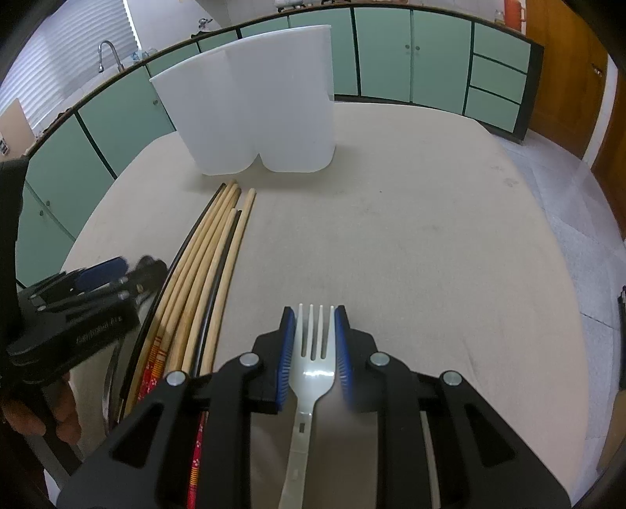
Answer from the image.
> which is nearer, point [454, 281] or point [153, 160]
point [454, 281]
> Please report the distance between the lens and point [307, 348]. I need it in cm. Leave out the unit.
11.7
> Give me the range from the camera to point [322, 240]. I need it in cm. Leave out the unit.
15.8
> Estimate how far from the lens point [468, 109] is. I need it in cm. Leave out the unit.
108.2
